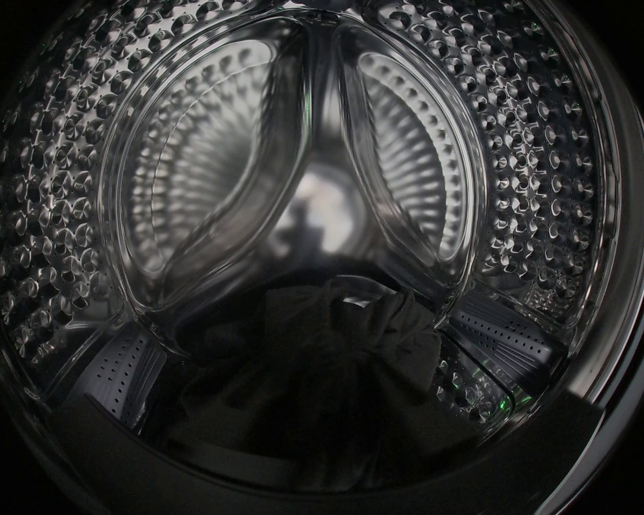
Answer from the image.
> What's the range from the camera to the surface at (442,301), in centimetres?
22.3
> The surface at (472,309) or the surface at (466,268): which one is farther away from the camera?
surface at (466,268)
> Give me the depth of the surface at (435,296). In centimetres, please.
21.8
